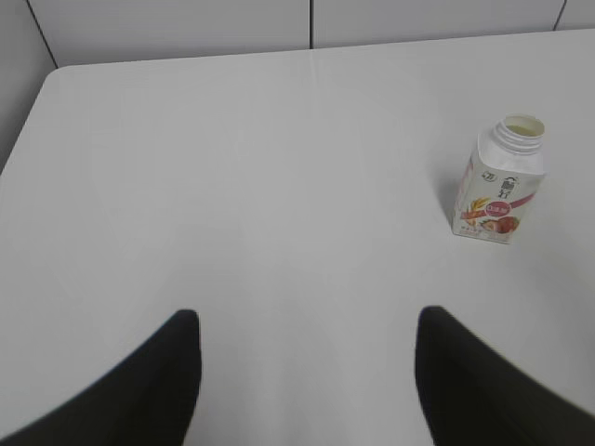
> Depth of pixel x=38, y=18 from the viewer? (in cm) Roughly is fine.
59 centimetres
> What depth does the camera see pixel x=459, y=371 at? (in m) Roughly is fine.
0.09 metres
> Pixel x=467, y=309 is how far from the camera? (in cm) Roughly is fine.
35 centimetres
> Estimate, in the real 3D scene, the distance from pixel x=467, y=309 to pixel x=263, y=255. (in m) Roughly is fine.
0.17 metres
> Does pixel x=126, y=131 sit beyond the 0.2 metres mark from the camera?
yes
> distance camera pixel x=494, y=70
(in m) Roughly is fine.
0.57 metres
